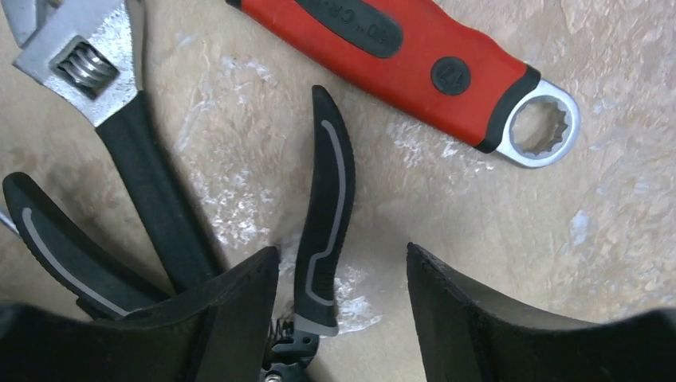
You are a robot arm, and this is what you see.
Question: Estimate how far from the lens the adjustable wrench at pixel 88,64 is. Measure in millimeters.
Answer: 119

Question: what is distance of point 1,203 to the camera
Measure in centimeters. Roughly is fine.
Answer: 14

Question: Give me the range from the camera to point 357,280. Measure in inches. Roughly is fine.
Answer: 6

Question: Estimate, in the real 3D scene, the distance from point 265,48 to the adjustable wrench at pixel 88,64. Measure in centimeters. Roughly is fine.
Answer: 6

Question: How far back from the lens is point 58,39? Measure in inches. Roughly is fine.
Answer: 5

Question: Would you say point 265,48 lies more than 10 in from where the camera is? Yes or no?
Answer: No

